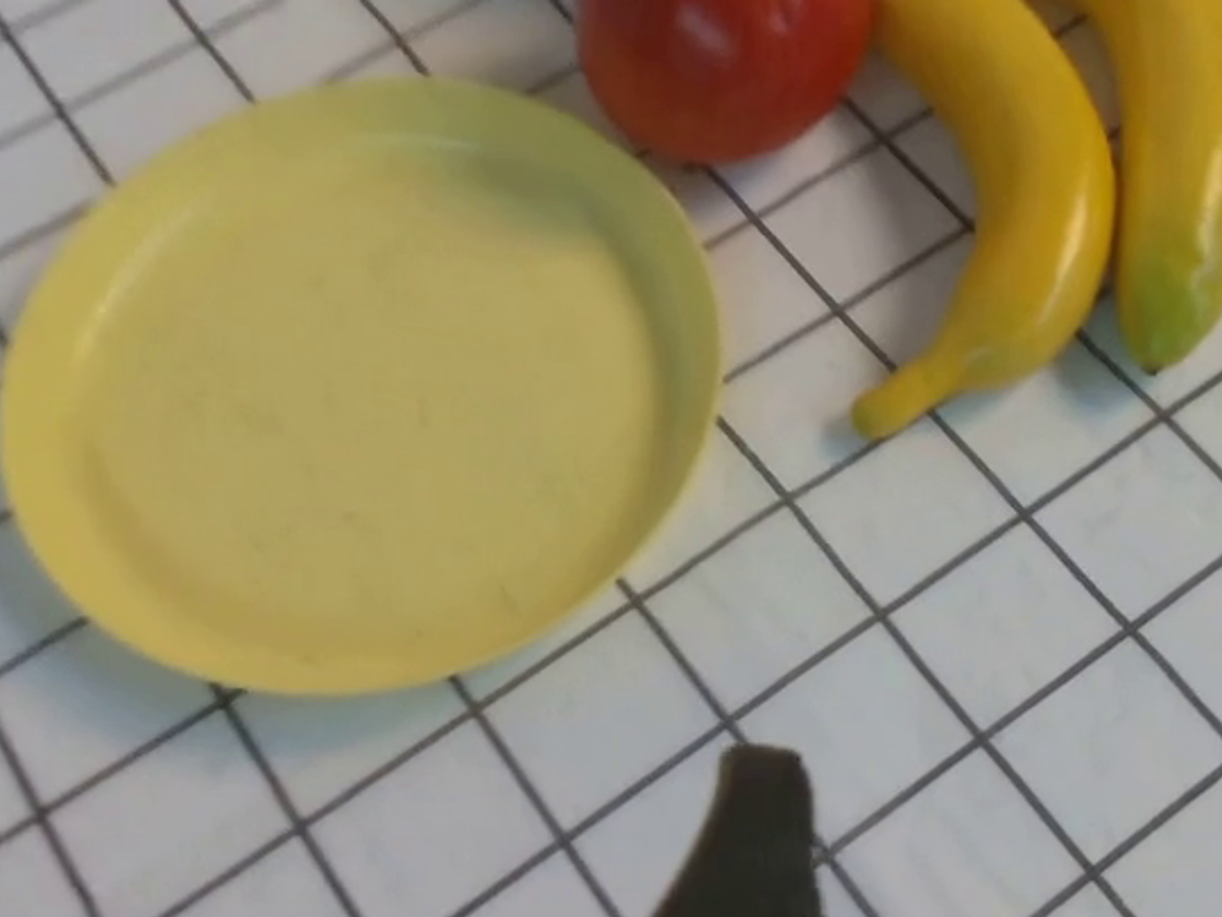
Moving the yellow plate located at (360, 386) horizontally to reach the banana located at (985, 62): right or left?
Answer: right
I'm curious, is the yellow plate located at (360, 386) narrower than 12 centimetres? Yes or no?
Answer: no
Compared to the banana, is the yellow plate located at (360, 386) down or up on screen?
Answer: down
